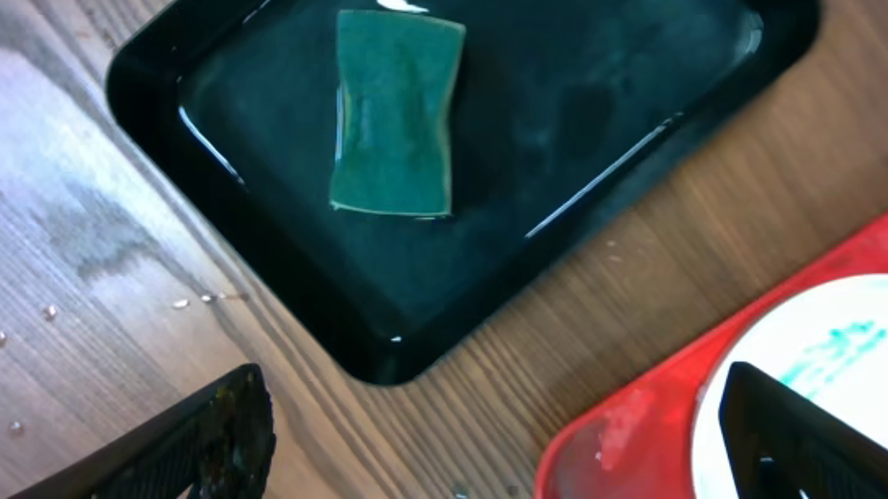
> Quick question, how long is the green sponge @ column 396, row 46?
8.7 cm
> What width must the gripper clear to close on the green sponge @ column 396, row 46?
4.8 cm
> Could you estimate how far the smaller black tray @ column 636, row 10 is from the camera?
26.3 cm
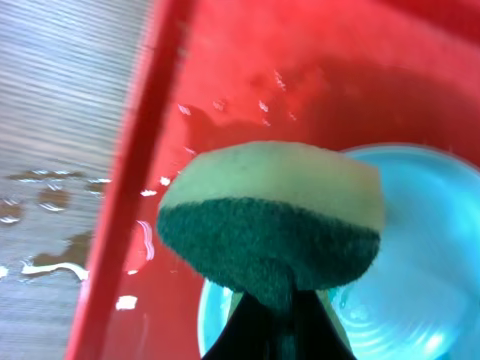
> Could you estimate how far the green sponge @ column 272, row 213 is from the camera?
7.3 cm
